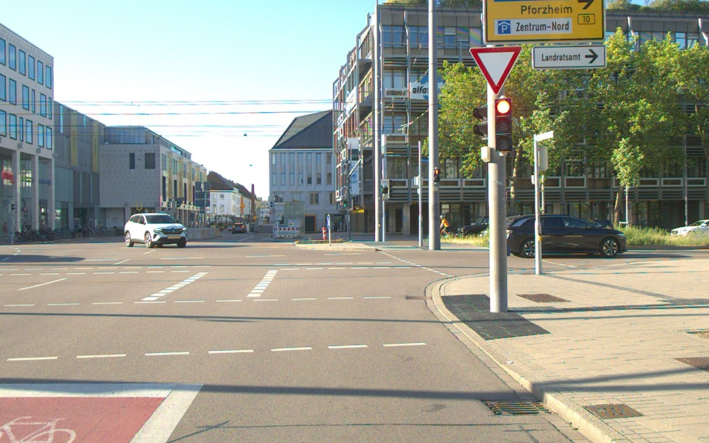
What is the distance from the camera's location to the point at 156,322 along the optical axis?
10.0 meters

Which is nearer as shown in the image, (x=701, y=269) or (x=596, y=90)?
(x=701, y=269)

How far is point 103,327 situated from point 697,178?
71.7 metres

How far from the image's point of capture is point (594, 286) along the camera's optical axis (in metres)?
14.7

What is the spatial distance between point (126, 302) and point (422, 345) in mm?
6348

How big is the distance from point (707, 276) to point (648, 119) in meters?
41.5

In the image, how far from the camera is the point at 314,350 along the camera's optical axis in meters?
8.08

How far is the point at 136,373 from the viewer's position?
6844 mm

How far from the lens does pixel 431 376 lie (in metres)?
6.94

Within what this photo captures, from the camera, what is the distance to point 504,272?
19.3 meters

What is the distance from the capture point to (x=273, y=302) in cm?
1252

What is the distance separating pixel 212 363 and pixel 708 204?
243ft

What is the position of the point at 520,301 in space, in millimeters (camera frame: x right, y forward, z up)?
(2956, 12520, -1359)

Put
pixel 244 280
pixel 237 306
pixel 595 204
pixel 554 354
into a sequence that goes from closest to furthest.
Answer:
pixel 554 354
pixel 237 306
pixel 244 280
pixel 595 204

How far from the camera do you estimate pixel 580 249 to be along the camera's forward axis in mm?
25851

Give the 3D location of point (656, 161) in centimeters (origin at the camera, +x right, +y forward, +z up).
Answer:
(2729, 6371, 516)

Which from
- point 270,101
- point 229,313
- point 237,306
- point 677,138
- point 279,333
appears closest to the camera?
point 279,333

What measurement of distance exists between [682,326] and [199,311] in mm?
7063

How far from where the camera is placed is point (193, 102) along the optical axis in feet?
110

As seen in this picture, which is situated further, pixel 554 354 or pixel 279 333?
pixel 279 333

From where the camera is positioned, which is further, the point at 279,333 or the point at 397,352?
the point at 279,333

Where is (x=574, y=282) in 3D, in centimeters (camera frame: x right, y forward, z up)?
(487, 1562, -129)

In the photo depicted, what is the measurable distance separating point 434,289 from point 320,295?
108 inches
